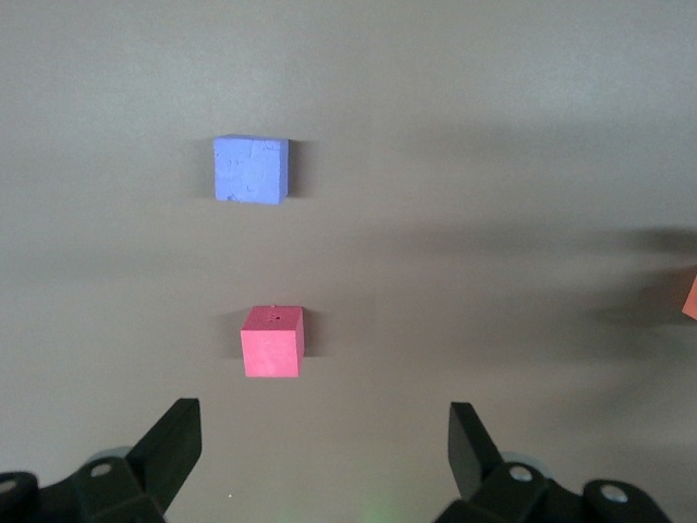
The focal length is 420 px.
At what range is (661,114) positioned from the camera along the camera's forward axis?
434 mm

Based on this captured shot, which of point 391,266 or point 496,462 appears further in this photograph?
point 391,266

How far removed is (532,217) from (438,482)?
1.292 feet

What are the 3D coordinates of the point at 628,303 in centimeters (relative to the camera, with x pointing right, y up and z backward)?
(33.4, -4.5, -50.5)

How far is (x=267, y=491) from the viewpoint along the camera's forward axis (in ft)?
1.995

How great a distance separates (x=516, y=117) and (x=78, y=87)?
17.70 inches

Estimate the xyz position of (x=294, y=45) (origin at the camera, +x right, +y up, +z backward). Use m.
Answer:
(-0.056, 0.217, -0.413)

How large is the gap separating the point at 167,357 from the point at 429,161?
0.398m

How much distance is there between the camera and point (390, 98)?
42.9 cm

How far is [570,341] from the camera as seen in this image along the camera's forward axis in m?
0.523

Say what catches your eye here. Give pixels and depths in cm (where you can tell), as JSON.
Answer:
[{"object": "orange block", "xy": [691, 296]}, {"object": "pinkish-red cube", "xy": [272, 341], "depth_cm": 45.6}, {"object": "purple-blue cube", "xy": [253, 169], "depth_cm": 39.5}]

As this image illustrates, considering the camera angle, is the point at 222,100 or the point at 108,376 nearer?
the point at 222,100

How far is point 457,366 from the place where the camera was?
0.535m

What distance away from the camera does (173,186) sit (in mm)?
459

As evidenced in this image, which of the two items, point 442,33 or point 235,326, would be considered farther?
point 235,326

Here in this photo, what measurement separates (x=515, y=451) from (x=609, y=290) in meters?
0.255

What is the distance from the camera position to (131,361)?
21.01 inches

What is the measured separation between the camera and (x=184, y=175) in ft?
1.494
